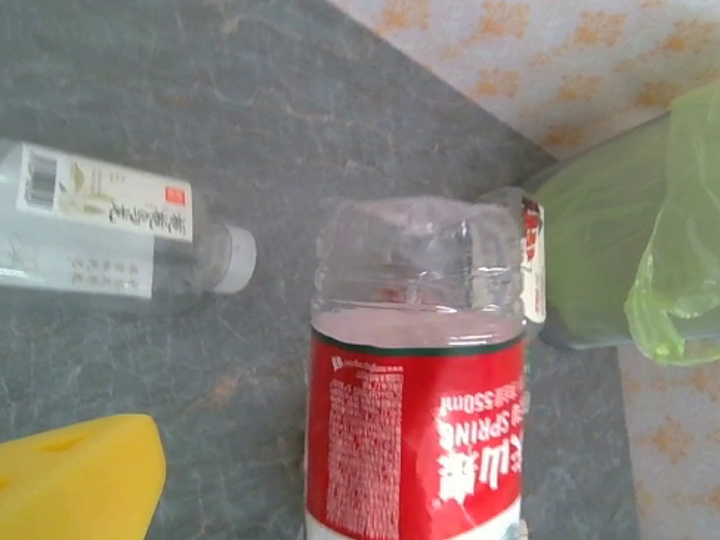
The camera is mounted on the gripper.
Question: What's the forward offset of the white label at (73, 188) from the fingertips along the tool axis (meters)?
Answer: 0.177 meters.

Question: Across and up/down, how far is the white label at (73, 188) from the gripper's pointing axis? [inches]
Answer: 6.9 inches left / 1.1 inches down.

